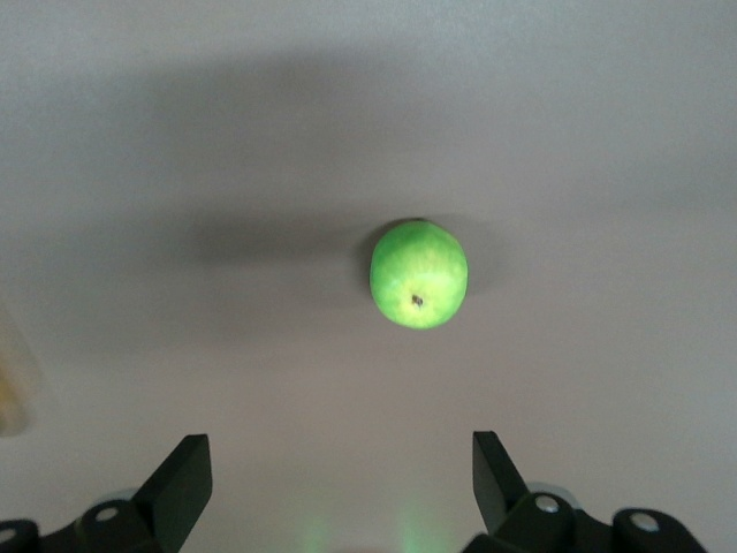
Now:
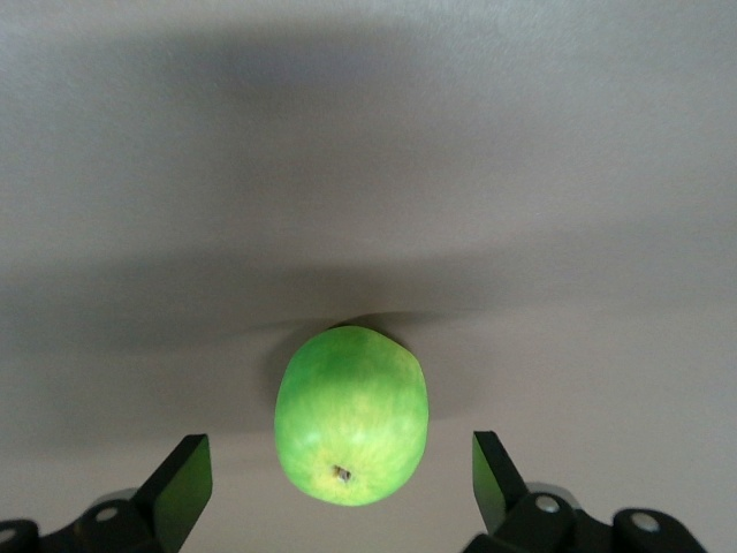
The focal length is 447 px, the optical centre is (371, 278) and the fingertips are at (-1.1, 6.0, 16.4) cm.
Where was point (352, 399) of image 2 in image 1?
[425, 252]
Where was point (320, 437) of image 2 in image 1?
[407, 274]
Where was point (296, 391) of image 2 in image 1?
[389, 251]
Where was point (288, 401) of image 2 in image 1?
[383, 258]
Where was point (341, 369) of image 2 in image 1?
[416, 237]
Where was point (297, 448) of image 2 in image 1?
[393, 282]
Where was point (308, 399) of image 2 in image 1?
[398, 253]
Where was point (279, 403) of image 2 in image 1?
[375, 265]
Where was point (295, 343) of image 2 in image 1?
[378, 235]
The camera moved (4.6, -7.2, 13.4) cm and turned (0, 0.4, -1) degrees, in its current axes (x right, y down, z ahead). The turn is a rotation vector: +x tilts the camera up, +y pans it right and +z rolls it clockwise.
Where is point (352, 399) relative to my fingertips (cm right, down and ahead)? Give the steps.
Match in image 1: (425, 252)
Lens distortion: small
With the camera's turn undone = (425, 252) rotated by (0, -0.4, 1) degrees = (422, 253)
Disparity in y = 253 - 399 = -146 px
Pixels from centre = 253 - 278 = -25 px
Depth = (focal length × move down - pixels from centre × move ahead) / disparity = (447 × (-7.2) - (-25) × 13.4) / (-146) = (-3218.4 - (-335)) / (-146) = -2883.4 / (-146) = 19.7 cm
Right of the camera = (x - centre x) × depth / focal length = (352 - 371) × 19.7 / 447 = -0.8 cm
Down from the camera = (y - centre y) × depth / focal length = (399 - 278) × 19.7 / 447 = 5.3 cm
Offset = (right, down, depth) - fingertips = (-0.8, 5.3, 19.7) - (-1.1, 6.0, 16.4) = (0.3, -0.7, 3.3) cm
Between the fingers? no
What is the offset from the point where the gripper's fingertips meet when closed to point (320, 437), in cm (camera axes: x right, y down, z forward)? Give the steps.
Match in image 1: (407, 274)
Lens distortion: small
With the camera's turn undone = (407, 274) rotated by (0, -0.4, 1) degrees = (404, 275)
Disparity in y = 275 - 437 = -162 px
Pixels from centre = 275 - 278 = -3 px
Depth = (focal length × move down - pixels from centre × move ahead) / disparity = (447 × (-7.2) - (-3) × 13.4) / (-162) = (-3218.4 - (-40.2)) / (-162) = -3178.2 / (-162) = 19.6 cm
Right of the camera = (x - centre x) × depth / focal length = (320 - 371) × 19.6 / 447 = -2.2 cm
Down from the camera = (y - centre y) × depth / focal length = (437 - 278) × 19.6 / 447 = 7.0 cm
Offset = (right, down, depth) - fingertips = (-2.2, 7.0, 19.6) - (-1.1, 6.0, 16.4) = (-1.1, 1.0, 3.2) cm
Between the fingers? no
